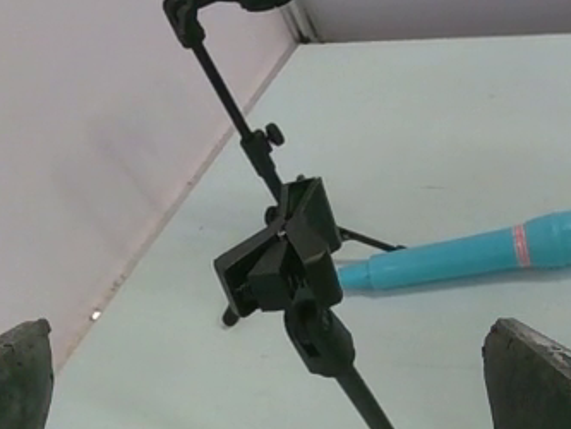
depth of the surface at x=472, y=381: 23 in
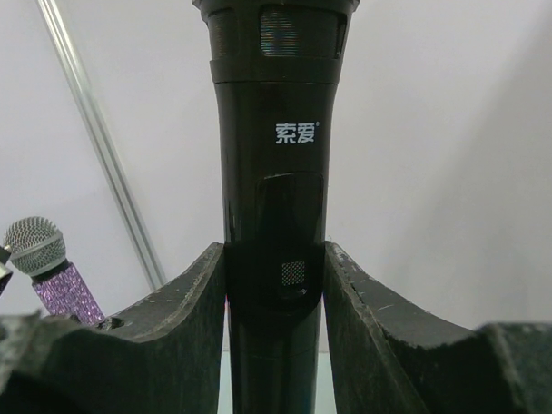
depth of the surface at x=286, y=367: 6 in
